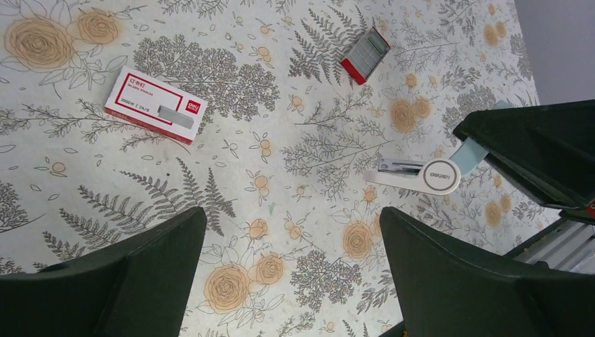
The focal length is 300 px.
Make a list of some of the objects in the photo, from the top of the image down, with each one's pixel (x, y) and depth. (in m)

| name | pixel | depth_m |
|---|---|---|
| small red box | [370, 50] | 0.366 |
| red white staple box | [151, 104] | 0.236 |

